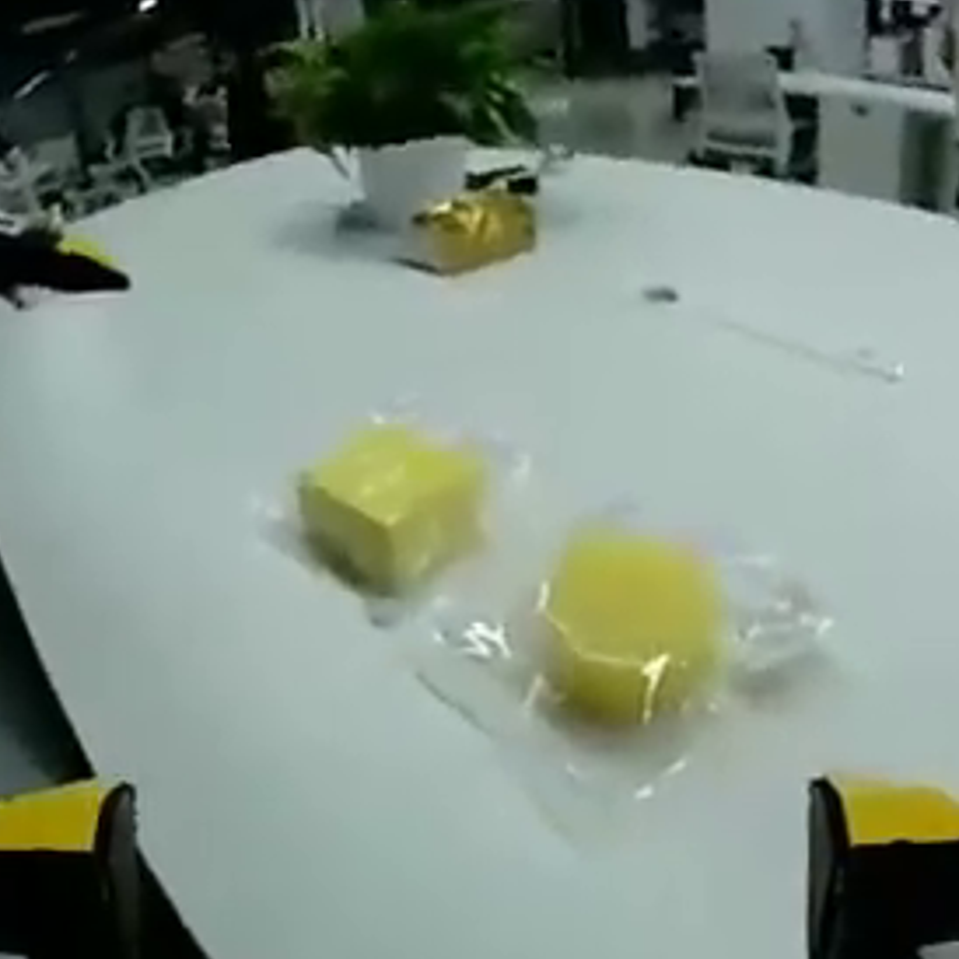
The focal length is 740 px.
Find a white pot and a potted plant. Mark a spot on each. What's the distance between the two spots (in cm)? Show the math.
White pot: at (418, 173), depth ~ 90.0 cm
Potted plant: at (397, 92), depth ~ 82.8 cm
Difference in the image plane ~ 8.7 cm
Depth difference = 90.0 - 82.8 = 7.2 cm
Distance = sqrt(difference in the image plane**2 + depth difference**2) = sqrt(8.7**2 + 7.2**2) = 11.3 cm
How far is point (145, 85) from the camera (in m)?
4.648
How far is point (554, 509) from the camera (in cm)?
42.1
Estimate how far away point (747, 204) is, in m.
0.951
